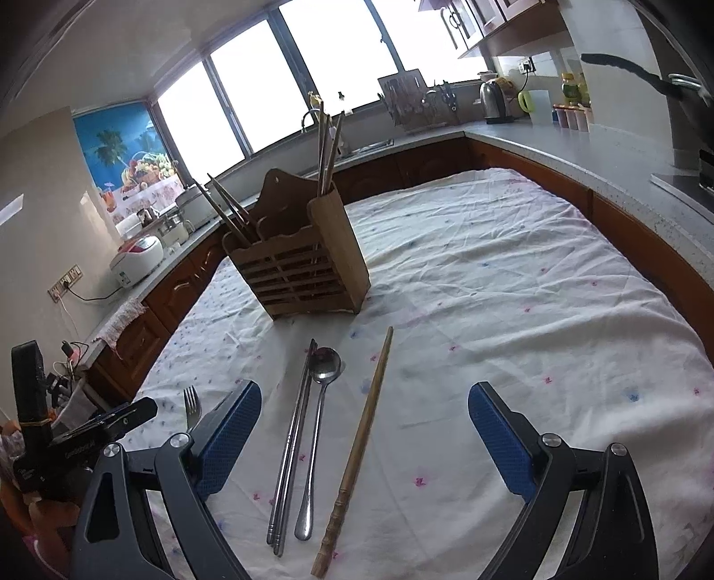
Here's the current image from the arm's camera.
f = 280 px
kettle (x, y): (x=493, y=101)
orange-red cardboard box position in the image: Orange-red cardboard box not visible
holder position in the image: (x=339, y=256)
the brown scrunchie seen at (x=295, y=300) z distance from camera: No brown scrunchie visible
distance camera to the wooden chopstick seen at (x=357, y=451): 7.3 inches
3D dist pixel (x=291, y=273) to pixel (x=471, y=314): 7.9 inches
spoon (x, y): (x=319, y=423)
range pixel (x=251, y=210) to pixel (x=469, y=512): 15.7 inches
